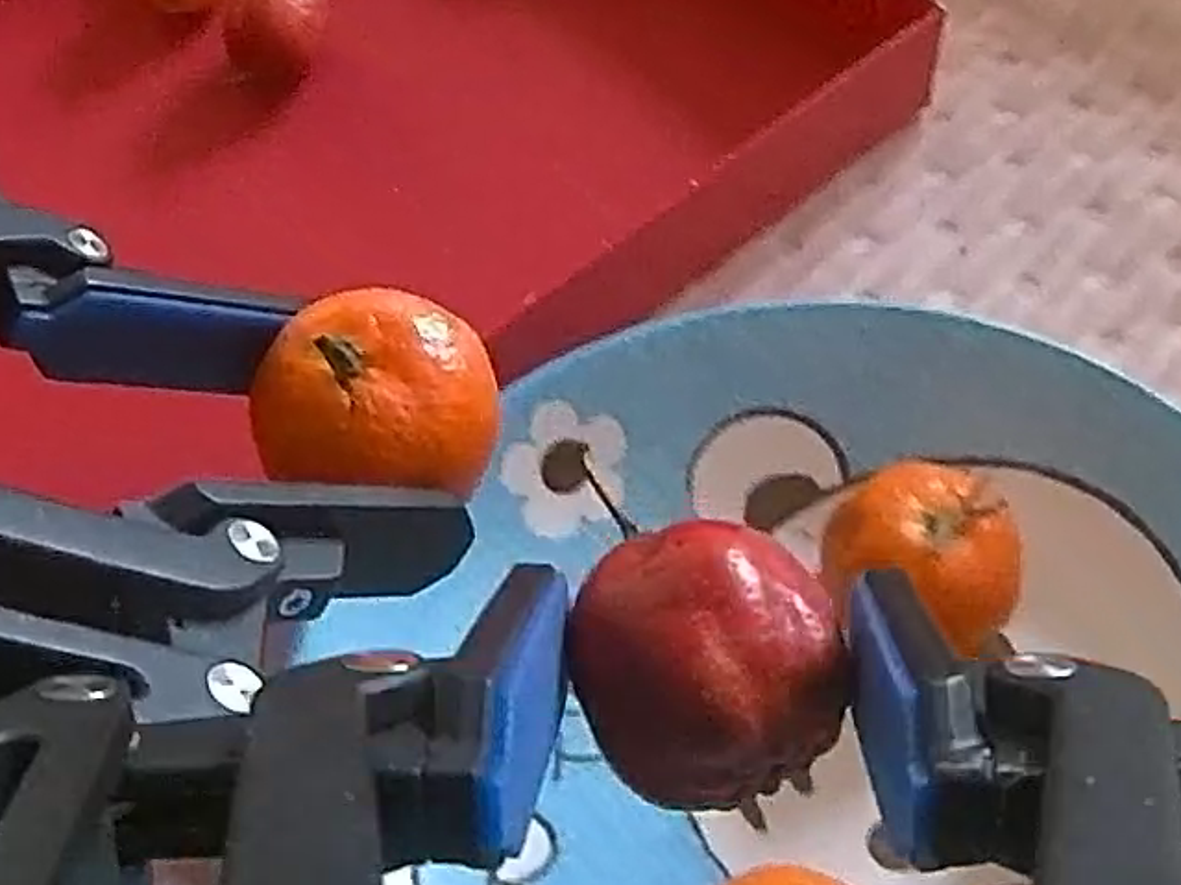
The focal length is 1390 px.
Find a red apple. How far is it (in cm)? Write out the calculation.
Position in the image: (708, 658)
Edge pixels: (657, 533), (764, 791)
Span in the image = √((764 − 657)² + (791 − 533)²) = 279 px
Actual span ≈ 2.9 cm
Depth = focal length × actual span / span in the image = 1390 × 2.9 / 279 = 14.4 cm
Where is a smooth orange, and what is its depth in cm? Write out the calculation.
Position in the image: (368, 392)
Edge pixels: (253, 378), (498, 397)
Span in the image = √((498 − 253)² + (397 − 378)²) = 246 px
Actual span ≈ 3.8 cm
Depth = focal length × actual span / span in the image = 1390 × 3.8 / 246 = 21.5 cm
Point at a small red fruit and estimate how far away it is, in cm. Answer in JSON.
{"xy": [276, 8], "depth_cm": 34.6}
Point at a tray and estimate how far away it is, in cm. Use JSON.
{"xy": [523, 133], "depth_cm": 34.9}
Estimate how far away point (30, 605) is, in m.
0.142
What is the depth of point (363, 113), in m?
0.355
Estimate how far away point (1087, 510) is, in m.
0.274
